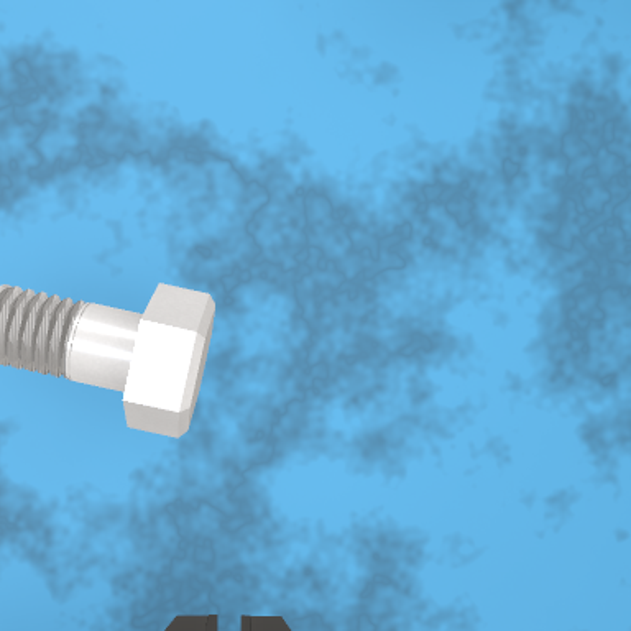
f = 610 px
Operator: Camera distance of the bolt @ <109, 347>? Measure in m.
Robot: That's 0.138 meters.
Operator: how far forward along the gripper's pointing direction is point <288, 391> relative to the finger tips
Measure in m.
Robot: 0.032 meters or so.
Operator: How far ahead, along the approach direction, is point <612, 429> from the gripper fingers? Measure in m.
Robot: 0.032 meters ahead.
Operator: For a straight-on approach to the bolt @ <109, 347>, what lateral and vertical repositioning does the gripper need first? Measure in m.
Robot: 0.027 meters to the left and 0.060 meters up, roughly.
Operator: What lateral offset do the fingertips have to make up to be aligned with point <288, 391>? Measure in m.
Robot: Should be 0.015 meters to the right.
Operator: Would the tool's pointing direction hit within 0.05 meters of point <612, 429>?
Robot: no
